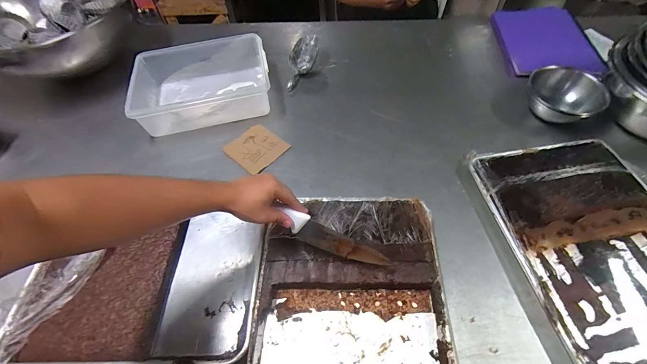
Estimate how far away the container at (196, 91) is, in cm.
84.6
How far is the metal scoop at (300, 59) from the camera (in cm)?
93.1
